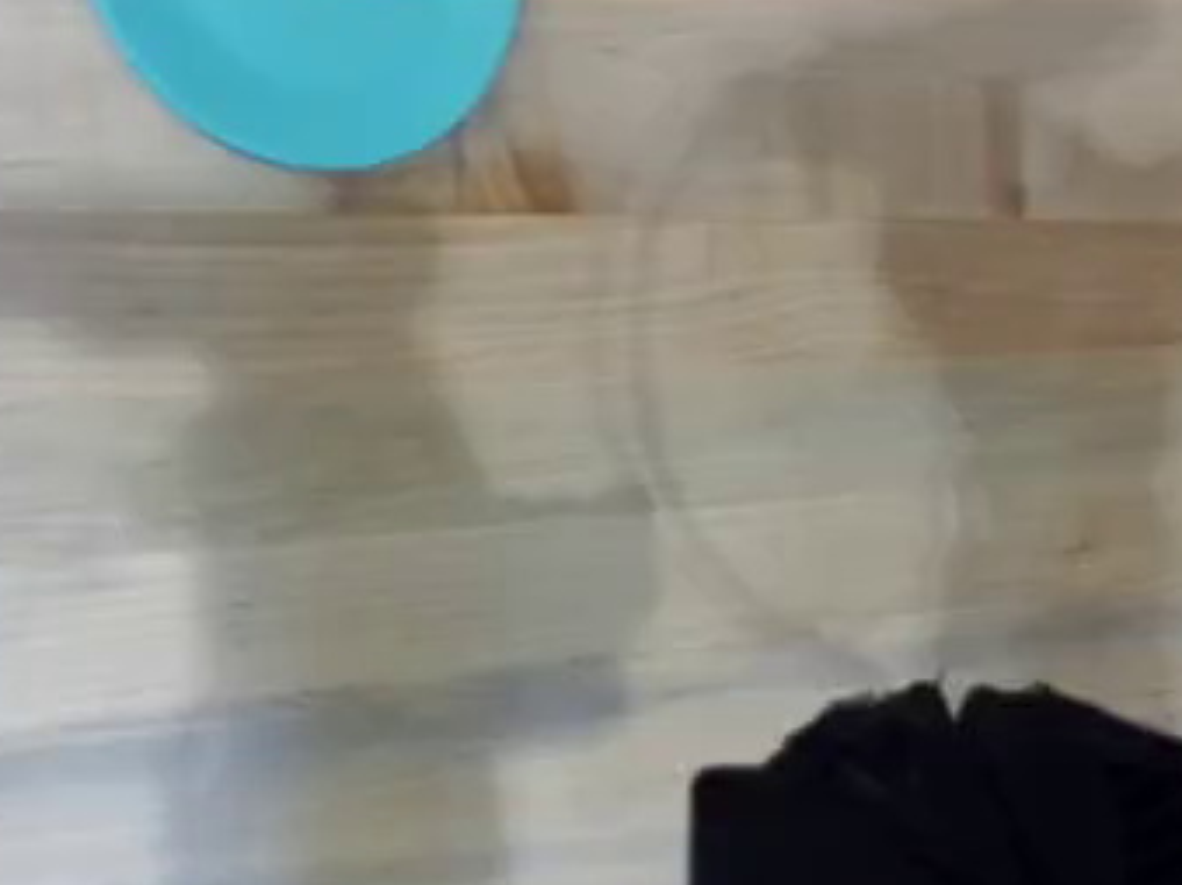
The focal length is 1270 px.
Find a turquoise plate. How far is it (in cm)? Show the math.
Location: (329, 74)
Endpoints: (141, 76), (493, 76)
Apparent size = 493 - 141 = 352 px
Real size ≈ 9.3 cm
Distance from the camera = focal length * real size / apparent size = 1270 * 9.3 / 352 = 33.6 cm
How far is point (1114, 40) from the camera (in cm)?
44.5
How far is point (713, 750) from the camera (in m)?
0.44
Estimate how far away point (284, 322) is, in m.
0.36
